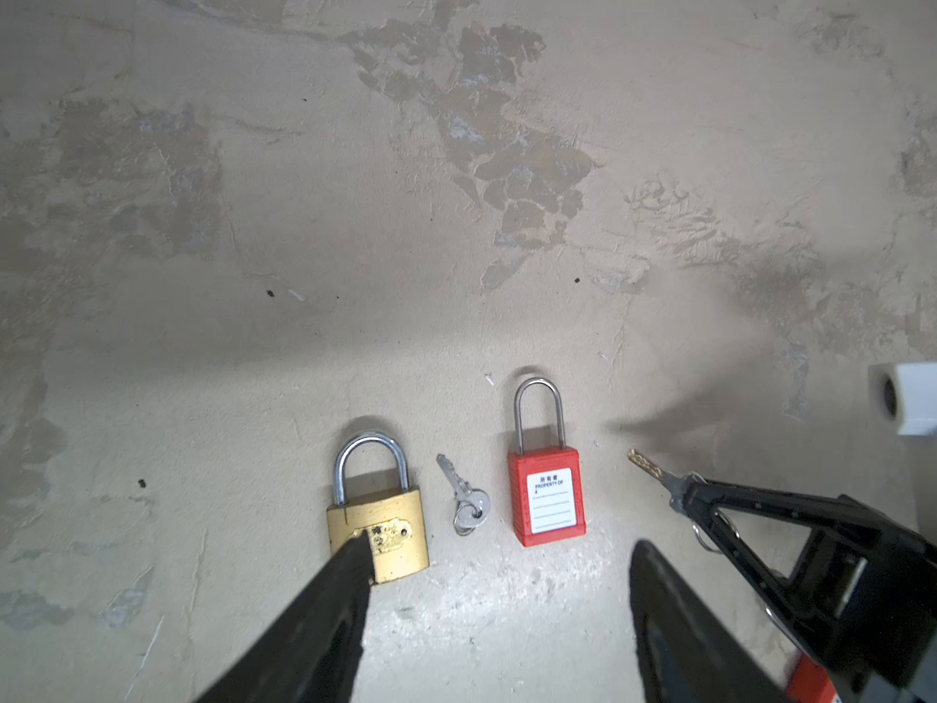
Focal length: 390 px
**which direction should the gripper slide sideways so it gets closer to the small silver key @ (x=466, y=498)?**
left

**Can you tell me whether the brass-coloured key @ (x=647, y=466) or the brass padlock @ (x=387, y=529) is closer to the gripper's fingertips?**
brass padlock

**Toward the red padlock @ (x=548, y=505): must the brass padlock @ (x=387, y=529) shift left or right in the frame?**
right

